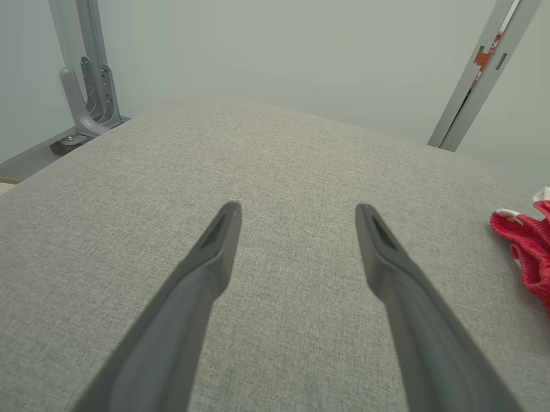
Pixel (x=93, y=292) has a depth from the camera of 7.5in.
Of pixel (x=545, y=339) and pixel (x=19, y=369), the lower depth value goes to pixel (x=19, y=369).
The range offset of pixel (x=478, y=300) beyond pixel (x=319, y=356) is 1.3in.
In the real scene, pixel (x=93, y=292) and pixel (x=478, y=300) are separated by 11.0in, point to point.
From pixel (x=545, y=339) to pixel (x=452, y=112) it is 24.3in.
